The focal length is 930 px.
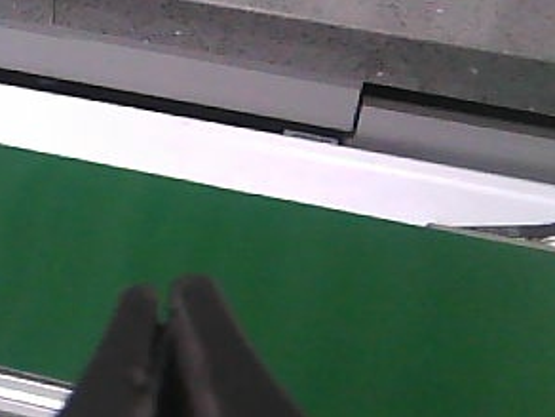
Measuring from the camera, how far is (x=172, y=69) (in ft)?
2.147

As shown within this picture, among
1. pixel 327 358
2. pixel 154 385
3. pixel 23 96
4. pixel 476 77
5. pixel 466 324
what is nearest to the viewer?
pixel 154 385

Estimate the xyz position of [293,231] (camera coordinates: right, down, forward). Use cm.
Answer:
(0.8, 1.1, 46.6)

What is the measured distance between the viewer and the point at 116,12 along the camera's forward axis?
2.038 ft

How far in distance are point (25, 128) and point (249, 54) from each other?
6.40 inches

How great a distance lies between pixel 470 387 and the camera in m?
0.406

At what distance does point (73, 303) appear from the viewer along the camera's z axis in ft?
1.322

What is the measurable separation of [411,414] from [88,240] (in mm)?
160

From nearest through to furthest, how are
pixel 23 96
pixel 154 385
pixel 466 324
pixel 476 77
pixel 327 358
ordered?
pixel 154 385
pixel 327 358
pixel 466 324
pixel 476 77
pixel 23 96

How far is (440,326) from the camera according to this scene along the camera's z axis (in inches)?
17.01

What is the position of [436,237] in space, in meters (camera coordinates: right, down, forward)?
(0.077, 0.013, 0.482)

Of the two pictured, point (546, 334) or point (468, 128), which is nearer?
point (546, 334)

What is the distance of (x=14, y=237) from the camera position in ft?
1.412

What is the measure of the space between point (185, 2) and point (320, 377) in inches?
12.13

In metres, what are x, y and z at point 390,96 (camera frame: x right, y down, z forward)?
(0.078, -0.078, 0.662)

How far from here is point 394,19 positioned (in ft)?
2.056

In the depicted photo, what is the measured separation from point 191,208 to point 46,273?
0.278ft

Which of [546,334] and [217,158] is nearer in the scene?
[546,334]

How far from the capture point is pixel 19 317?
391 millimetres

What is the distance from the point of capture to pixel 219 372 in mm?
92

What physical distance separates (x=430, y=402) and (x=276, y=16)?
11.86 inches

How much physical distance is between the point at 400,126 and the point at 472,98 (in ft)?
0.193
